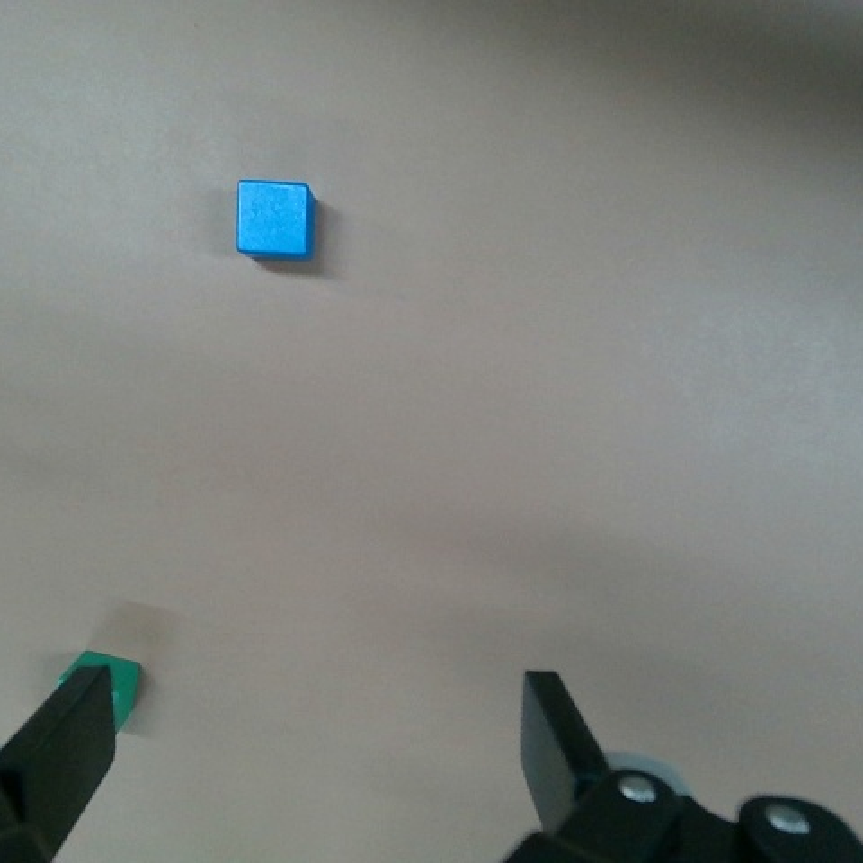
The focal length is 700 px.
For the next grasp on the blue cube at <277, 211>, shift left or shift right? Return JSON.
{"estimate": "left"}
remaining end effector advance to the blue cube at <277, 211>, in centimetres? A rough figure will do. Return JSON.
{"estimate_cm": 34}
